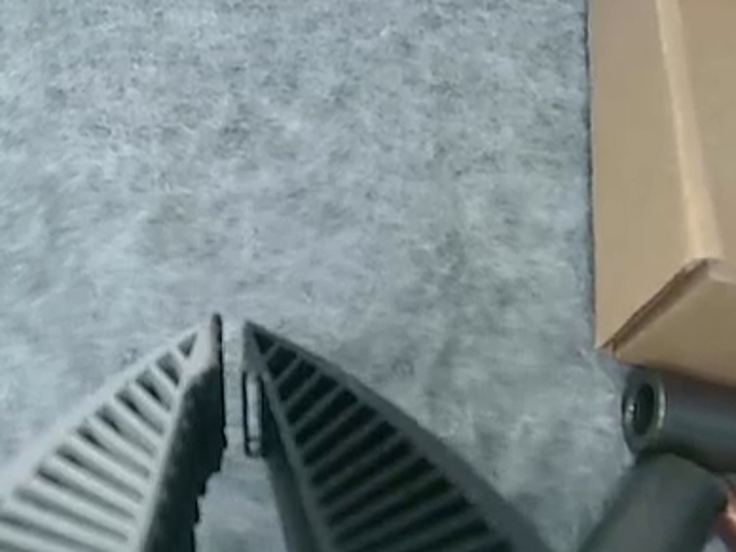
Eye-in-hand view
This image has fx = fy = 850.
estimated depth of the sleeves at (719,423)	17 centimeters
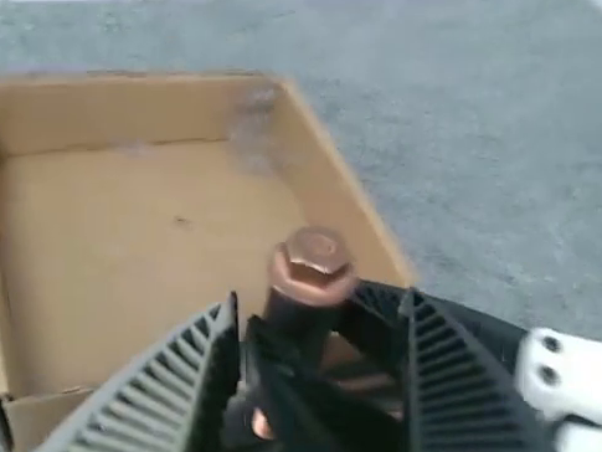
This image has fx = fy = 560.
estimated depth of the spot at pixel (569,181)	39 centimeters
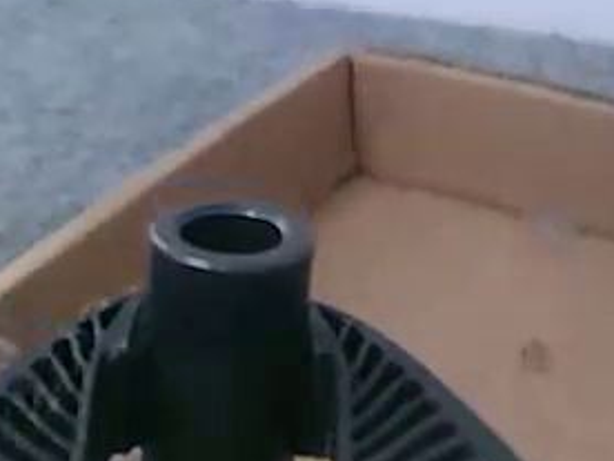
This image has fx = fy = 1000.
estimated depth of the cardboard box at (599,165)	27 centimeters
